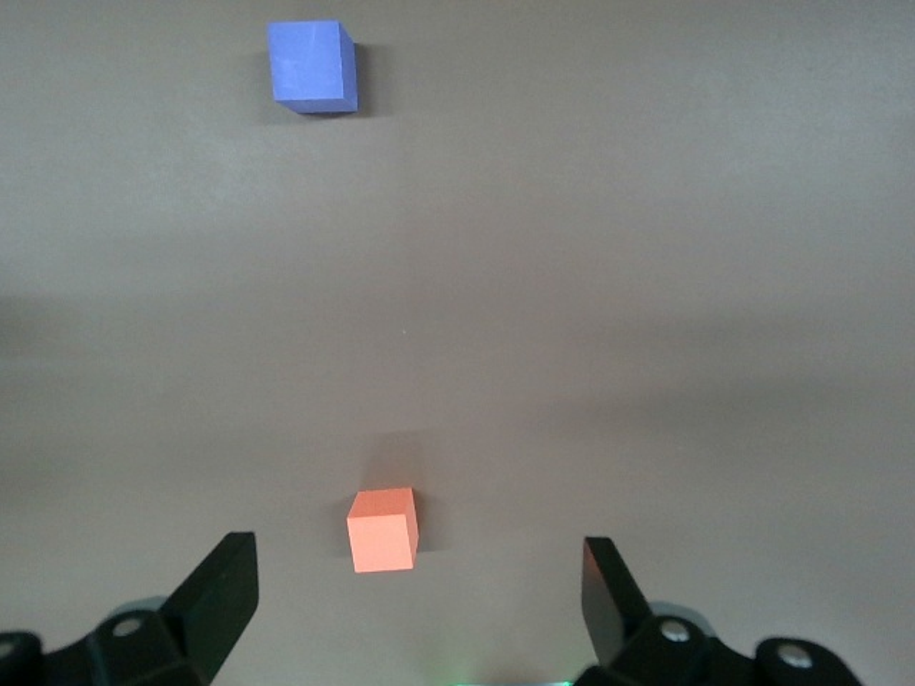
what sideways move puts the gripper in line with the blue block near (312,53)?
left 11.0 cm
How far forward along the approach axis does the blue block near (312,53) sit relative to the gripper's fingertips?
32.7 cm
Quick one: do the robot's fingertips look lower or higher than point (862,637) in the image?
higher
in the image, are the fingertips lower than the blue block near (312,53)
yes
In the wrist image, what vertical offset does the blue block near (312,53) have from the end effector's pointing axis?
up 26.7 cm
